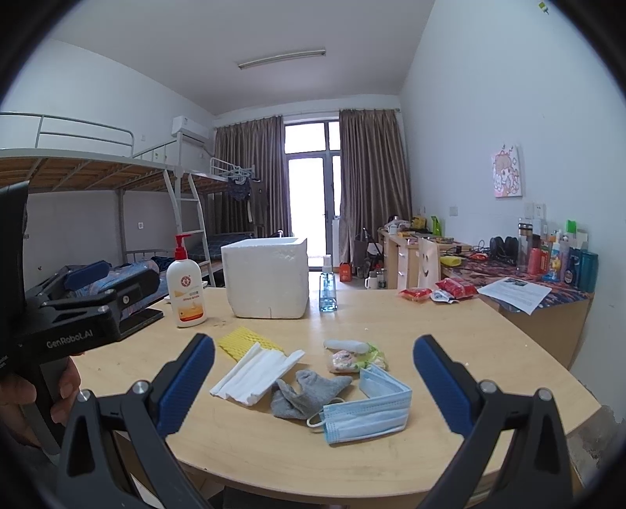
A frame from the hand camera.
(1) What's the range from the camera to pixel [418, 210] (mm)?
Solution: 3088 millimeters.
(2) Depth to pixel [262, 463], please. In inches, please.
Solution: 6.5 inches.
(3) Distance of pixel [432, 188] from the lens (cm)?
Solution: 242.0 centimeters.
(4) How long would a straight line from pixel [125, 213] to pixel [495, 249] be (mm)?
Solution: 3357 millimeters.
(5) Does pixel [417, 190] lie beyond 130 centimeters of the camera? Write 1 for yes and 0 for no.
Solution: 1
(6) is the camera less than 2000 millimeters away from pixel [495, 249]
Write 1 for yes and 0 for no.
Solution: 1
